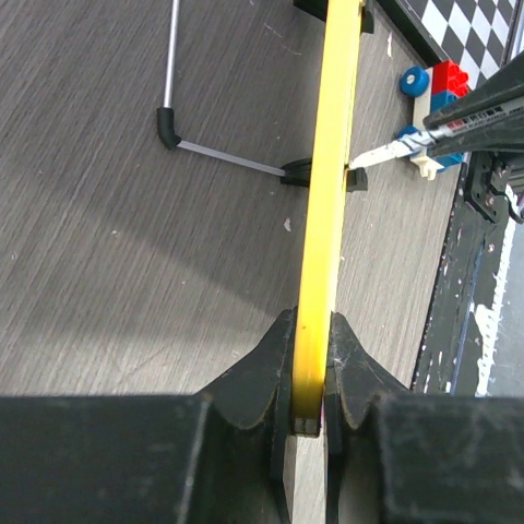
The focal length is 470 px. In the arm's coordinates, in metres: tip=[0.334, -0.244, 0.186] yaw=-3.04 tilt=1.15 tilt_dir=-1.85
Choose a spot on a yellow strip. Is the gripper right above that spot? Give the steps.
Yellow strip: at (343, 24)
Spot straight below the gripper: (129, 325)
Gap right in the image ≈ -0.024 m, ignoring height (the point only appears right of the landing spot because of the viewpoint)
Gap up in the image ≈ 0.067 m
Image right, in the arm's axes = (cos(yaw), sin(yaw)) = (cos(-3.04), sin(-3.04)) = (-0.995, -0.101)
Image up, in the arm's axes = (-sin(yaw), cos(yaw)) = (0.101, -0.995)
Move = gap right × image right + gap up × image up = -0.024 × (-0.995, -0.101) + 0.067 × (0.101, -0.995) = (0.031, -0.064) m
Target = tip + move = (0.334, -0.244) + (0.031, -0.064) = (0.365, -0.308) m
Distance to move = √(0.031² + (-0.064)²) = 0.071 m
Lined up (within 0.02 m)? 0.071 ≥ 0.02, so no
